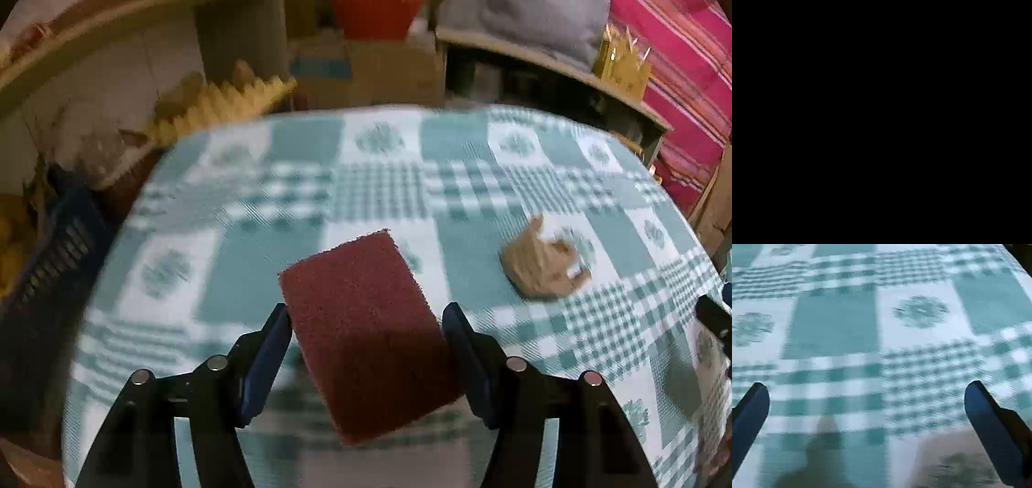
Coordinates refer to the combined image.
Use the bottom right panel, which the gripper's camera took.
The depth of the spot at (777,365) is 187 mm.
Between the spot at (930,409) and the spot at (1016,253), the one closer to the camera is the spot at (930,409).
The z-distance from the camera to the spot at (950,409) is 167 mm.
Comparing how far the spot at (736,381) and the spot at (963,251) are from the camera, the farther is the spot at (963,251).
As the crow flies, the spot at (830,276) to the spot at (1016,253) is 878 mm.
